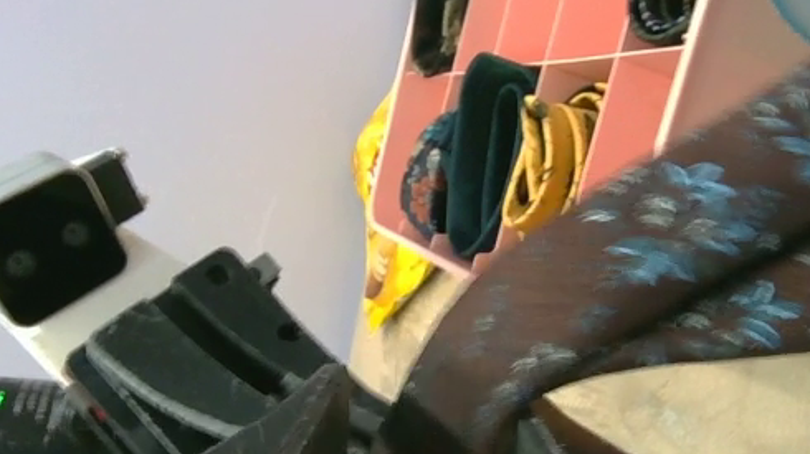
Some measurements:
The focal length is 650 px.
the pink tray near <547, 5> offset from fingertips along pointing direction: 267 mm
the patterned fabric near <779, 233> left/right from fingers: 63 mm right
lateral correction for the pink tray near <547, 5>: right
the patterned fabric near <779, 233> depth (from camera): 112 mm
